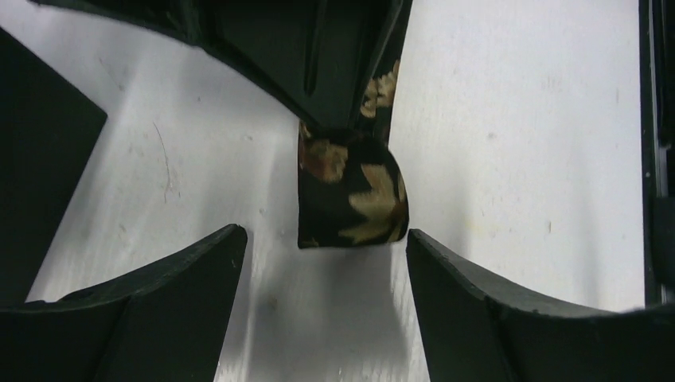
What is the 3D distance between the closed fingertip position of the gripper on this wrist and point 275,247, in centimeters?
2.9

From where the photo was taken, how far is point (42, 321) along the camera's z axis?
4.9cm

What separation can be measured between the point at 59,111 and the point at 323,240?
11.8 centimetres

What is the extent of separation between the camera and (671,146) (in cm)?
20.5

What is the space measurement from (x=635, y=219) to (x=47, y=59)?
12.75 inches

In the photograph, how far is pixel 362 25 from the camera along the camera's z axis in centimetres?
11.8

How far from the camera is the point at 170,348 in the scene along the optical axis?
0.284 ft

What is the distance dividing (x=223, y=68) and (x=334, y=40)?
0.279 feet

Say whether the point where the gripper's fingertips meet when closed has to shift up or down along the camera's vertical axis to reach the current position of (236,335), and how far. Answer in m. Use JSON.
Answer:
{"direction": "down", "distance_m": 0.046}

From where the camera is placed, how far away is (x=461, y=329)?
8.2 centimetres

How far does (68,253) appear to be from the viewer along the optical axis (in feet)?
0.504

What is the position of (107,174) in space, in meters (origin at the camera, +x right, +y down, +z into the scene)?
(-0.109, -0.010, 0.163)

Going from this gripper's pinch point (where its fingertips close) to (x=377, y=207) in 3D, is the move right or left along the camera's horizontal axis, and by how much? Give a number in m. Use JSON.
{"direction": "right", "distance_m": 0.020}

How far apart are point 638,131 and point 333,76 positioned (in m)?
0.195

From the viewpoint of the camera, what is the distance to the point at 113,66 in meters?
0.173

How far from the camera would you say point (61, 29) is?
0.175m

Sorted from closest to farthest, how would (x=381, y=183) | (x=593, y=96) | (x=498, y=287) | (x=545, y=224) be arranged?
(x=498, y=287), (x=381, y=183), (x=545, y=224), (x=593, y=96)

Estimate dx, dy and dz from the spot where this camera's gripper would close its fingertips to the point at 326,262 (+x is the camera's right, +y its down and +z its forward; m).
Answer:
(0.001, 0.015, 0.017)

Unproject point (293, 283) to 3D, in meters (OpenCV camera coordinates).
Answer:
(-0.020, 0.042, 0.162)

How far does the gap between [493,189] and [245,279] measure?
0.136m

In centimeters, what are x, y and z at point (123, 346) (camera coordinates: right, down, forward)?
(-4.2, 3.0, 6.8)

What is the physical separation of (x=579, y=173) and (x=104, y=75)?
0.260 metres

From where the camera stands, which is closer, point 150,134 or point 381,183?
point 381,183

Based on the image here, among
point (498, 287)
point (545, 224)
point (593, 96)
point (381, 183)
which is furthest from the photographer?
point (593, 96)

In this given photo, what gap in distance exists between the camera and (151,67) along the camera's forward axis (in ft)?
0.576

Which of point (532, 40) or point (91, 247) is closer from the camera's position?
point (91, 247)

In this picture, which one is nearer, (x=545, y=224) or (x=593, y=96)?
(x=545, y=224)
